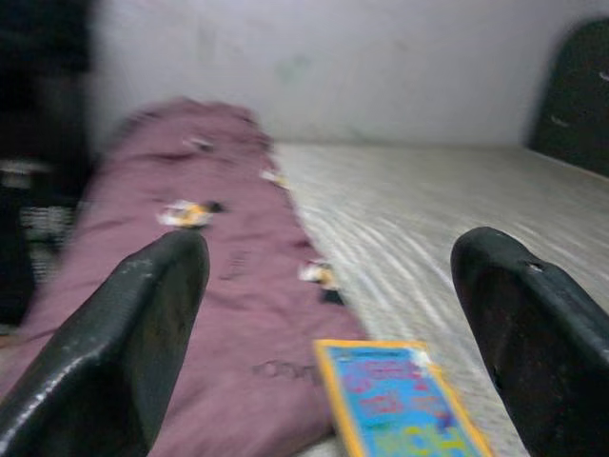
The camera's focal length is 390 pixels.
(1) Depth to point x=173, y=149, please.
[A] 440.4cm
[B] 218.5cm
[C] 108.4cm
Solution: C
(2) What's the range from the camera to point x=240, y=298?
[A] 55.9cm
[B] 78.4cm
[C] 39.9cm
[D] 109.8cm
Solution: A
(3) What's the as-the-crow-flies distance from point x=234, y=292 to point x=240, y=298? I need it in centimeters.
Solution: 1.6cm
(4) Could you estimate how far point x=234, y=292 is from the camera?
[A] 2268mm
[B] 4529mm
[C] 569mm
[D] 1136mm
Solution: C
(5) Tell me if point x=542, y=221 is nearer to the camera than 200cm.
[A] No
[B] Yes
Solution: B
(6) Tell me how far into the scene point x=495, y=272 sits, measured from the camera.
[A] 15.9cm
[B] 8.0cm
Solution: B
